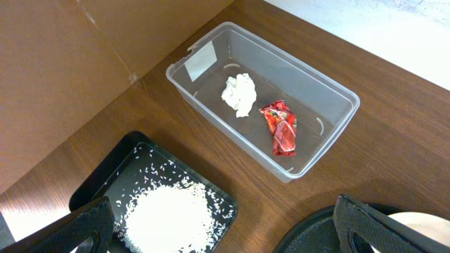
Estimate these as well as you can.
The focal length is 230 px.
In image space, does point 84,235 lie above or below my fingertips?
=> below
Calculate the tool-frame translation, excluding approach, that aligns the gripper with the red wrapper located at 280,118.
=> 10.4 cm right, then 10.7 cm down
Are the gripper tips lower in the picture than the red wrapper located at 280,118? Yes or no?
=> yes
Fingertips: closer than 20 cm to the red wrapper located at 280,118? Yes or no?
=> no
